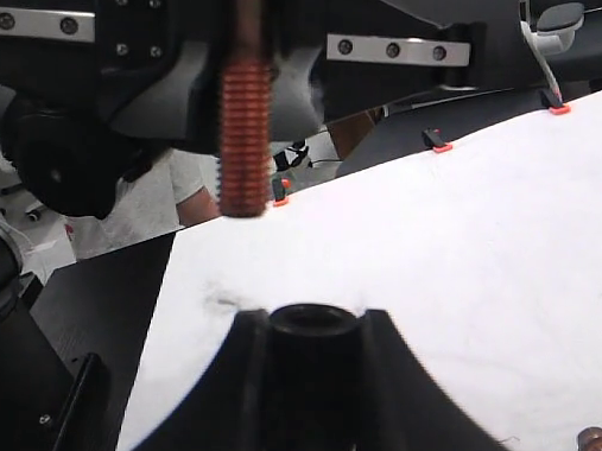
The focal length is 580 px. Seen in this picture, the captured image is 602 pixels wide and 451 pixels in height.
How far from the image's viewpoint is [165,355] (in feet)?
1.604

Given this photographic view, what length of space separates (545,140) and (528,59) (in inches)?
36.67

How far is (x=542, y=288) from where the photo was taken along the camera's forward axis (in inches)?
16.60

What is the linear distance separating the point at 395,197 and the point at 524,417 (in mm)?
301

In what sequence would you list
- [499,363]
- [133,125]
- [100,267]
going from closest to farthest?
[133,125] < [499,363] < [100,267]

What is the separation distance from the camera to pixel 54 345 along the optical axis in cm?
53.6

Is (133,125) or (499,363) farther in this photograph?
(499,363)

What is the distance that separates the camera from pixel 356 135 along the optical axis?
2.167m

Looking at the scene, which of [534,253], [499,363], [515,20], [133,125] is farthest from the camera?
[515,20]

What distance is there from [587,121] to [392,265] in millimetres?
292

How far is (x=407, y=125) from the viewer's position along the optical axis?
4.926ft

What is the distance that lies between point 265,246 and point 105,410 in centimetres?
22.1

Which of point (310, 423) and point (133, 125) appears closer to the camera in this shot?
point (310, 423)

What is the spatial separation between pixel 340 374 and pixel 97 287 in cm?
54.6

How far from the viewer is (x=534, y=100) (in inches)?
54.36

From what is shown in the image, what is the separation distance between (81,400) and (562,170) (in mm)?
460

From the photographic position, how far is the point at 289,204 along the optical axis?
2.189 ft

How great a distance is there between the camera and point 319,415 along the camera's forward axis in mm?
108

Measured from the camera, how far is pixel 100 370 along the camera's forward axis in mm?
476

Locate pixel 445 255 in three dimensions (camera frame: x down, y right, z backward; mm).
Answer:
(25, 122, -491)

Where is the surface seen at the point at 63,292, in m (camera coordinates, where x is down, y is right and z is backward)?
(0.069, -0.247, -0.619)

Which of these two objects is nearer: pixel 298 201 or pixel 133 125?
pixel 133 125

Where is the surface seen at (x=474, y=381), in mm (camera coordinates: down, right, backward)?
(97, 109, -370)
